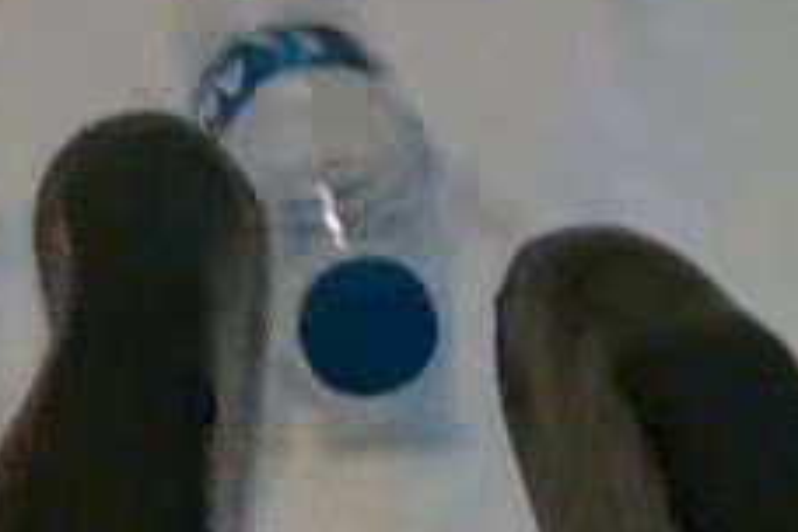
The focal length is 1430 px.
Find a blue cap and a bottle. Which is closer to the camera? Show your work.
Blue cap: pixel (369, 327), depth ≈ 31.2 cm
Bottle: pixel (292, 89), depth ≈ 36.6 cm
Comparison: 31.2 < 36.6
Closer: blue cap
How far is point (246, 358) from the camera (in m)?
0.091
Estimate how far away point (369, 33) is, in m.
0.489
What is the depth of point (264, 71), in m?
0.377
